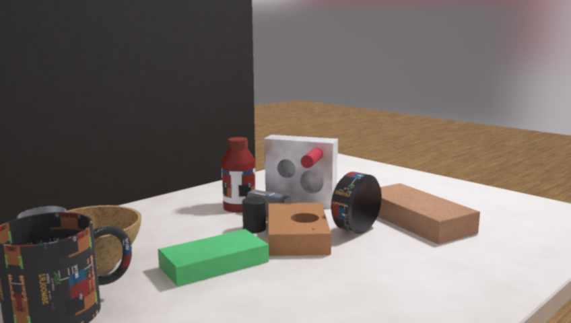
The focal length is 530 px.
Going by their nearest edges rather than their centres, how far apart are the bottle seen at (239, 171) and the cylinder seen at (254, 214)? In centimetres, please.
5.8
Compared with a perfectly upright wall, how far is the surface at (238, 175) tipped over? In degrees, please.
0
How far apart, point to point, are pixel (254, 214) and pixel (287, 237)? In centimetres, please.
8.9
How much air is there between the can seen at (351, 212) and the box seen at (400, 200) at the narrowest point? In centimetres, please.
1.9
